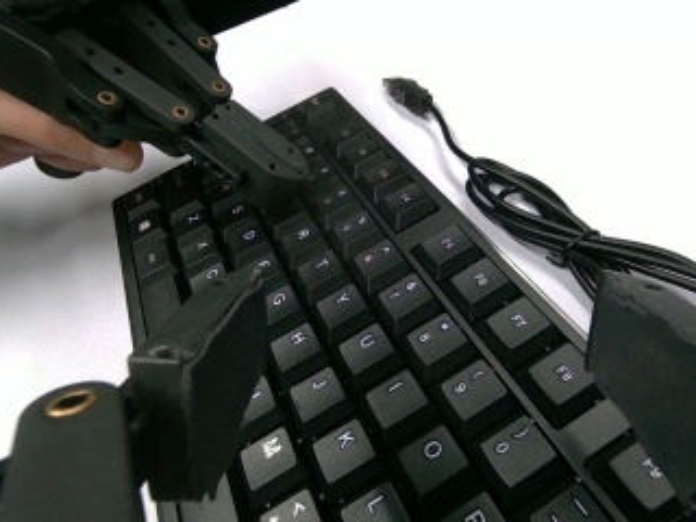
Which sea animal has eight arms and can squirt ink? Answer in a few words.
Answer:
An octopus
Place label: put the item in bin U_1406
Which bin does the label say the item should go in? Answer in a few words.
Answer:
Bin U_1406
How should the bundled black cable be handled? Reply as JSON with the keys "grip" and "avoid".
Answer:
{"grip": "hold the coiled bundle gently where it is tied", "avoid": "yanking the cord or bending it sharply near the connector"}
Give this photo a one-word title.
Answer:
Keyboard
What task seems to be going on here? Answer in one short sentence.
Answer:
Someone seems to be using a gripper to press or pick at something on a computer keyboard.
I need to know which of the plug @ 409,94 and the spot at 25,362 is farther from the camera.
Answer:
The plug @ 409,94.
